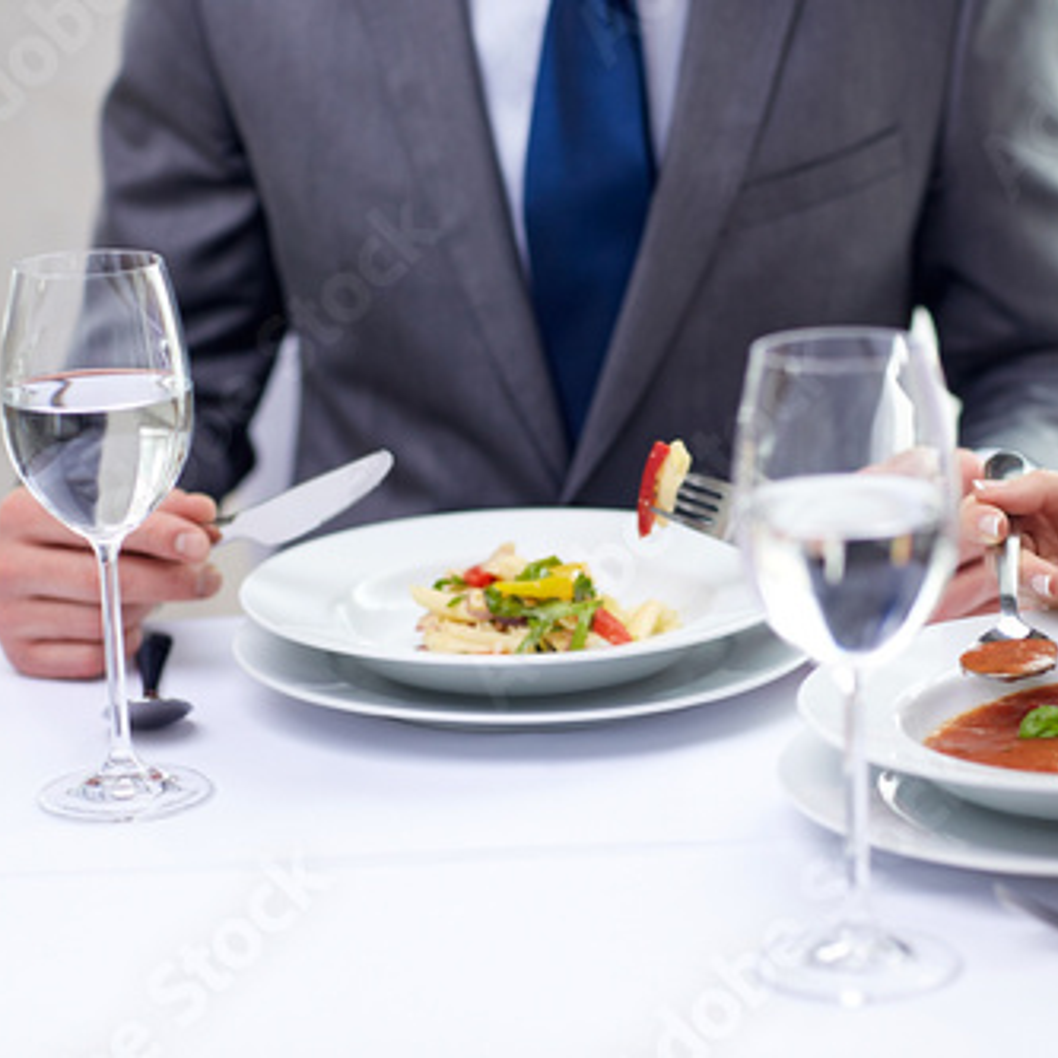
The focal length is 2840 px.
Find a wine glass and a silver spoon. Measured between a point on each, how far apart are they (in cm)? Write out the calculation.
Wine glass: pixel (849, 583), depth ~ 89.0 cm
Silver spoon: pixel (1011, 627), depth ~ 114.0 cm
Offset in the image plane ~ 8.1 cm
Depth offset = 114.0 - 89.0 = 25.0 cm
Distance = sqrt(offset in the image plane**2 + depth offset**2) = sqrt(8.1**2 + 25.0**2) = 26.3 cm
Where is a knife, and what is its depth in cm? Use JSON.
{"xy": [306, 503], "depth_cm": 123.6}
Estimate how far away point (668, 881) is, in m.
1.010
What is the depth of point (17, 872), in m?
1.038
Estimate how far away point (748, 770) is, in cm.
110.7
